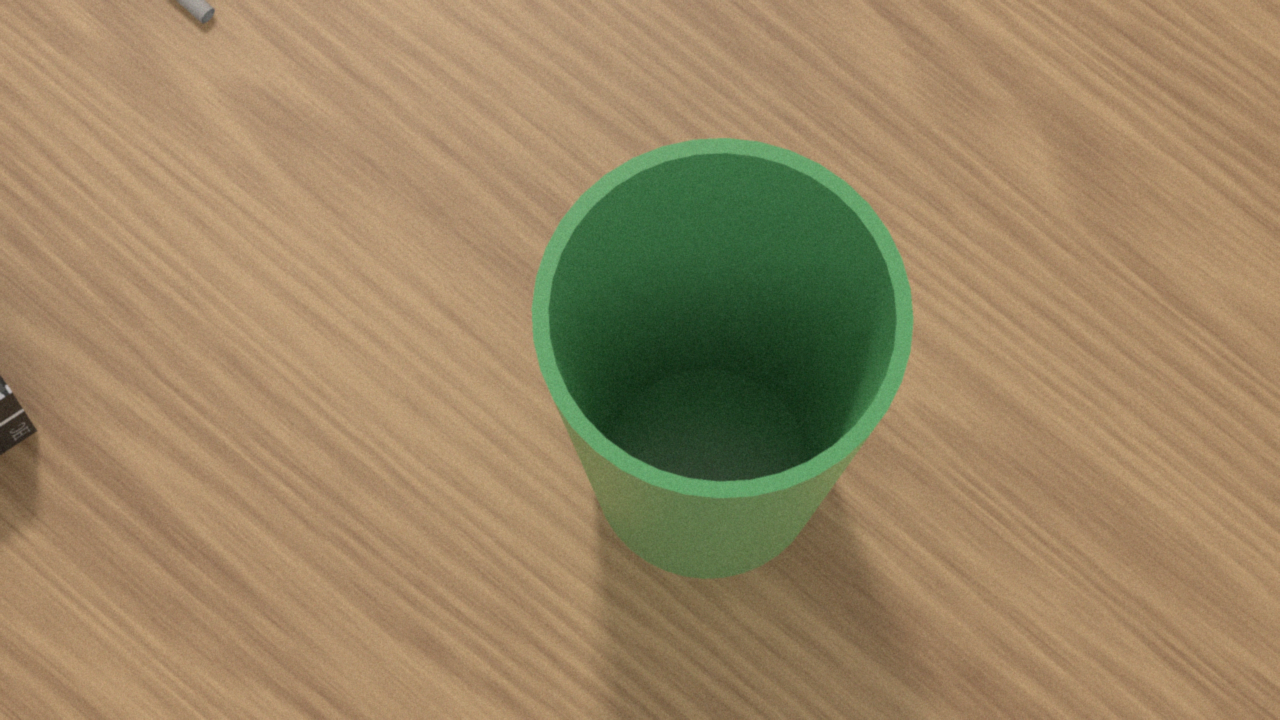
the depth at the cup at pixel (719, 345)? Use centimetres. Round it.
about 59 cm
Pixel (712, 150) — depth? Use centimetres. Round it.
about 52 cm
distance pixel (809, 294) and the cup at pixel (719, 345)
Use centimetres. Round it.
about 4 cm
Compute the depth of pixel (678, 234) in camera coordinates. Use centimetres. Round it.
about 55 cm
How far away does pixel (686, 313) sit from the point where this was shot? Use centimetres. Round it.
about 58 cm
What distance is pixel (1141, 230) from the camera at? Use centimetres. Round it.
about 62 cm
